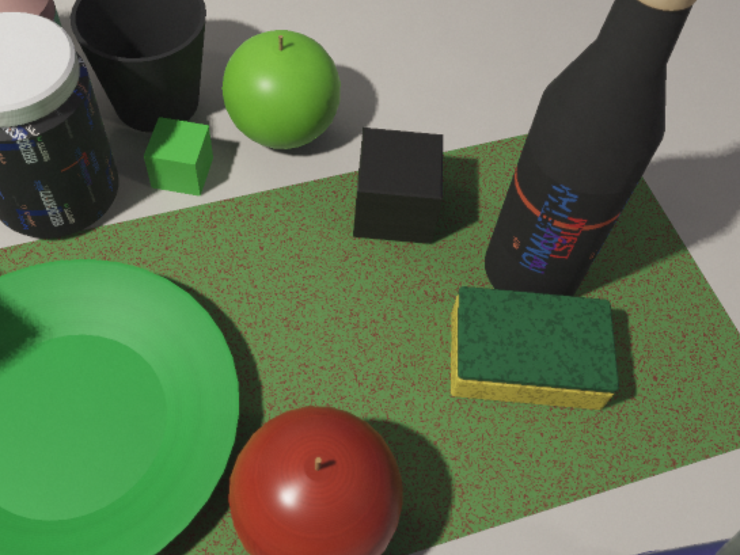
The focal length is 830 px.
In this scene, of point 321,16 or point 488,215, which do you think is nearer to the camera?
point 488,215

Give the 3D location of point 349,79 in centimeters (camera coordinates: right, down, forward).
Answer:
(-1.4, -14.1, 58.6)

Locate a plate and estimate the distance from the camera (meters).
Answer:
(67, 426), 0.435 meters

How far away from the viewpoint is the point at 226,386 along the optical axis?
1.436 ft

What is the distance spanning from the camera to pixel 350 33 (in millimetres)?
611

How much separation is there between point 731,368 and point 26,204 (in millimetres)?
416

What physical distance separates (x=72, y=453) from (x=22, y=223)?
143mm

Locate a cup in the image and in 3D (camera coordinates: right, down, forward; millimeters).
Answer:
(141, 30), at (-152, -165, 547)

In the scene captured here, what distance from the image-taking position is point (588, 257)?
1.498 feet

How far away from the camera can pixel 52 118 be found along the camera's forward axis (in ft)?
1.387

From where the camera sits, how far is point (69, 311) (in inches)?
18.29

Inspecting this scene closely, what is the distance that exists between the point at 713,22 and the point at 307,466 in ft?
1.622

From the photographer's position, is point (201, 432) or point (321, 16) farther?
point (321, 16)

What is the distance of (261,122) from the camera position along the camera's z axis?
19.85 inches

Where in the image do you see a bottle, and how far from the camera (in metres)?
(596, 128), 0.372 metres

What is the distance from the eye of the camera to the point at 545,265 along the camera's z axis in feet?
1.502

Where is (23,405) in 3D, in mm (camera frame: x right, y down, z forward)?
(-185, 68, 440)

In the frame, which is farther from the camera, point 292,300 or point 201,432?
point 292,300

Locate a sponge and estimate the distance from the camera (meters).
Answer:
[532, 348], 0.451 meters

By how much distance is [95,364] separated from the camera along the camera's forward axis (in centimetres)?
45.5

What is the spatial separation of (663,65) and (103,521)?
0.336 meters
